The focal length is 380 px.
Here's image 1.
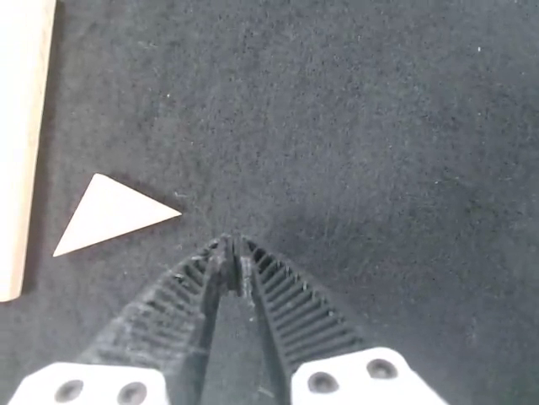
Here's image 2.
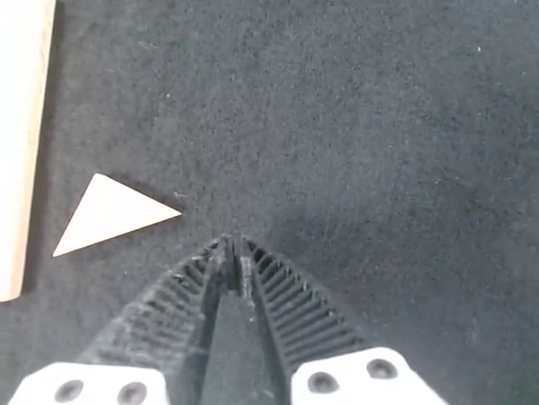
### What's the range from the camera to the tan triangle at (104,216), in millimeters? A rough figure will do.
Somewhere near 147 millimetres.

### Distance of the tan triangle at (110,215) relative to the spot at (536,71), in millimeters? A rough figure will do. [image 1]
Close to 195 millimetres.

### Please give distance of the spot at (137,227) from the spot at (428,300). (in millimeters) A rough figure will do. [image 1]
Estimated: 125 millimetres.

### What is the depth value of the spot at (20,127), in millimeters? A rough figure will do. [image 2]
The depth is 151 millimetres.

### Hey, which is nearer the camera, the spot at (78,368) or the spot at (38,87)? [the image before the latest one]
The closer one is the spot at (78,368).

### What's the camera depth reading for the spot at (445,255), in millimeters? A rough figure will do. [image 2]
Somewhere near 167 millimetres.

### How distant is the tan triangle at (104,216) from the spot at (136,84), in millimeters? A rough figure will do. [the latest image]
I'd say 56 millimetres.

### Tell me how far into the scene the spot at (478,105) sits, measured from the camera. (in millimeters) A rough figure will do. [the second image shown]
I'd estimate 171 millimetres.

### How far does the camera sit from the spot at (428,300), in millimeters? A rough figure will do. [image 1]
Its depth is about 165 millimetres.

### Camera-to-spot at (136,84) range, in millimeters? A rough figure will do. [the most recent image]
Roughly 159 millimetres.

